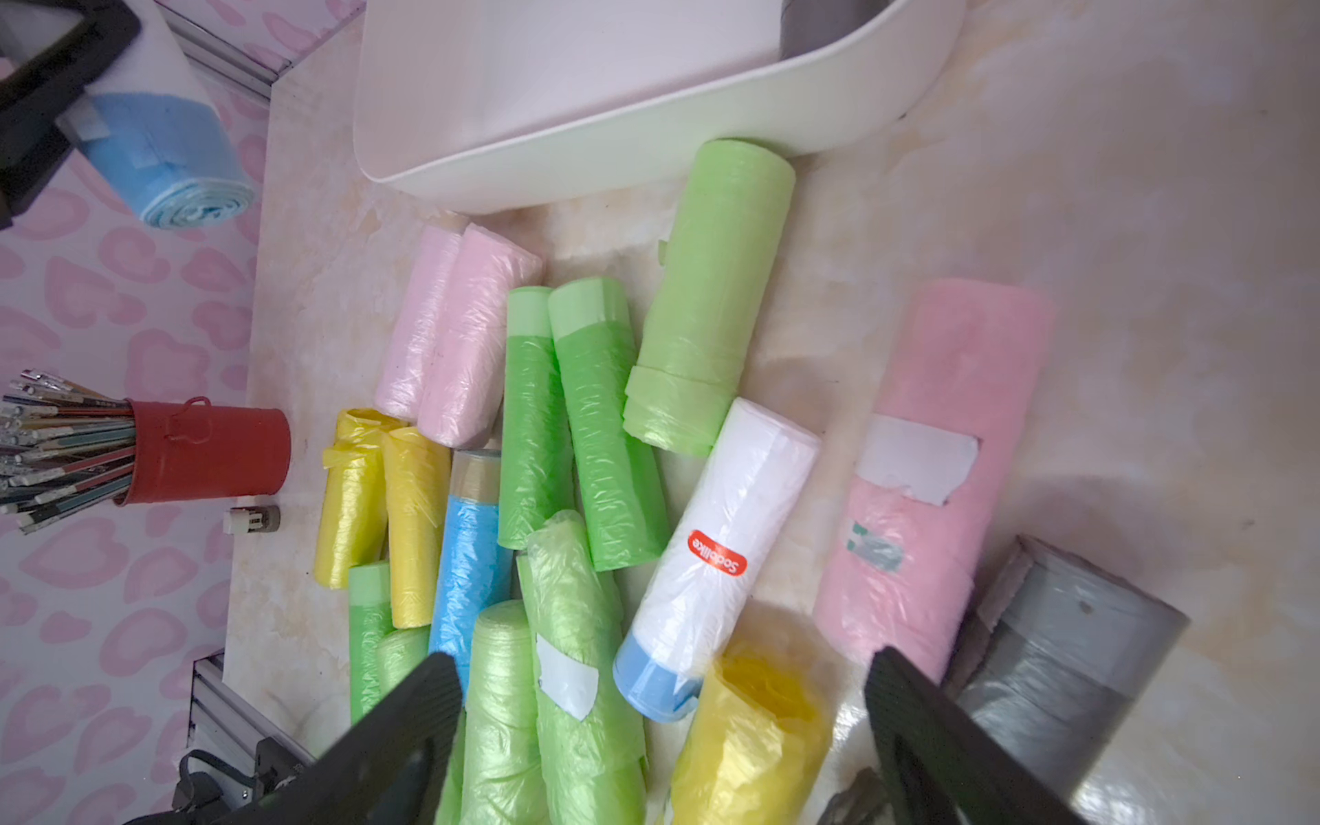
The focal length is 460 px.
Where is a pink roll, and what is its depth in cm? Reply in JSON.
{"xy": [973, 339], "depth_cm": 15.2}
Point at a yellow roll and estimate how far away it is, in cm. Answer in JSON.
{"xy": [414, 456], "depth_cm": 32.2}
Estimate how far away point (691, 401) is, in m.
0.21
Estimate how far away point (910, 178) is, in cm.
21.2
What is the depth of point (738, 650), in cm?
22.4
